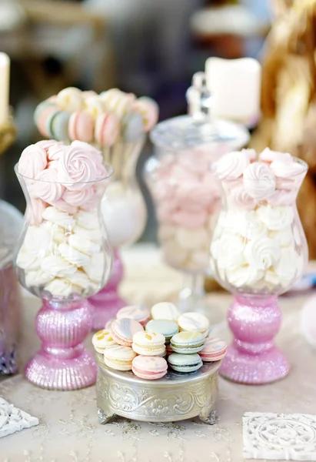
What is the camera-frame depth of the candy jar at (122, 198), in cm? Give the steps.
Opposite edges: (60, 90), (123, 305)
Physical size across the line of sight ≈ 29.4 cm
Apparent size = sqrt((123 - 60)^2 + (305 - 90)^2) = 224 px
Focal length ≈ 1130 px
Depth = focal length * physical size / apparent size = 1130 * 29.4 / 224 = 148.3 cm
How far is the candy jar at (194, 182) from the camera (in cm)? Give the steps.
Opposite edges: (198, 72), (216, 316)
Physical size across the line of sight ≈ 33.3 cm
Apparent size = sqrt((216 - 198)^2 + (316 - 72)^2) = 245 px
Depth = focal length * physical size / apparent size = 1130 * 33.3 / 245 = 153.6 cm
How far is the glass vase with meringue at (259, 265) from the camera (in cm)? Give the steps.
Opposite edges: (265, 148), (264, 383)
Physical size across the line of sight ≈ 28.1 cm
Apparent size = sqrt((265 - 264)^2 + (383 - 148)^2) = 235 px
Depth = focal length * physical size / apparent size = 1130 * 28.1 / 235 = 135.1 cm
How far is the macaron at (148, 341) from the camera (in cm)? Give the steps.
Opposite edges: (131, 345), (165, 345)
Physical size across the line of sight ≈ 3.7 cm
Apparent size = 165 - 131 = 34 px
Depth = focal length * physical size / apparent size = 1130 * 3.7 / 34 = 123.0 cm
